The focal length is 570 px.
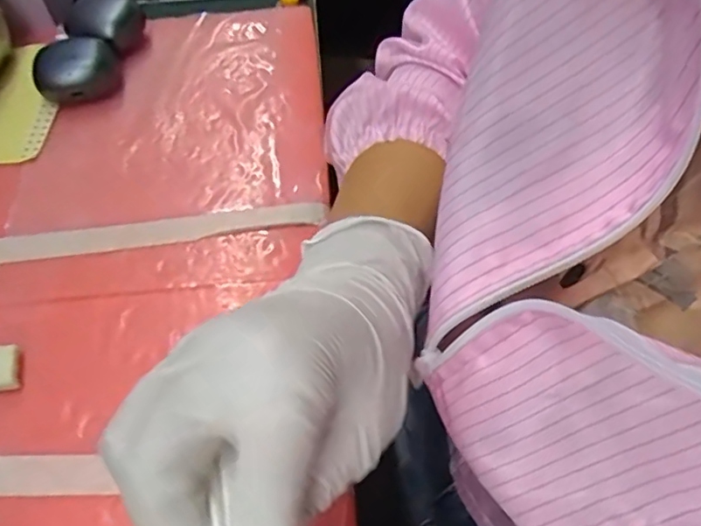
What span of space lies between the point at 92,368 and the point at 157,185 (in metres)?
0.131

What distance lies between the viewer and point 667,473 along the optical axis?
0.152m

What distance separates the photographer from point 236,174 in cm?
38.5

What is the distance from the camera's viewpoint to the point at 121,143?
0.402 m

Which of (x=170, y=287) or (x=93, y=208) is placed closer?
(x=170, y=287)

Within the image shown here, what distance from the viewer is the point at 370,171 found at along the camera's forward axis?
0.304 m

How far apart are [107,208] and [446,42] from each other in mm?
230

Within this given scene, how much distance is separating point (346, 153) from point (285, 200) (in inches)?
2.70

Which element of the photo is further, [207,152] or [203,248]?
[207,152]

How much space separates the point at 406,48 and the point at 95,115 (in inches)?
9.05

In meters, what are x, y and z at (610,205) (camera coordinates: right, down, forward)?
(0.088, -0.019, 0.194)

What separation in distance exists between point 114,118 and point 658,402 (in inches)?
15.32

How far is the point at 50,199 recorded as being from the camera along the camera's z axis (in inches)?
14.85

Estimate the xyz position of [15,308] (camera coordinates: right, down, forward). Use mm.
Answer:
(-194, 26, 332)

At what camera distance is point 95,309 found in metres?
0.330

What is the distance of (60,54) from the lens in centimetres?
41.1

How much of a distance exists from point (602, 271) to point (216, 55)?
0.354 meters

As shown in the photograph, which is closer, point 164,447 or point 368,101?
point 164,447

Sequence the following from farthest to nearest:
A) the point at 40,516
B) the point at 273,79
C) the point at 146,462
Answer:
the point at 273,79 → the point at 40,516 → the point at 146,462

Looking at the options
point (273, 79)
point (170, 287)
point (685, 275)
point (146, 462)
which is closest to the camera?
point (146, 462)

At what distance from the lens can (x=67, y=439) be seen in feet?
0.947

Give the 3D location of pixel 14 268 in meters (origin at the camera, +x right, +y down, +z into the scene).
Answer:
(-0.203, 0.003, 0.347)

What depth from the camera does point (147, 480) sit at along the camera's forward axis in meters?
0.146
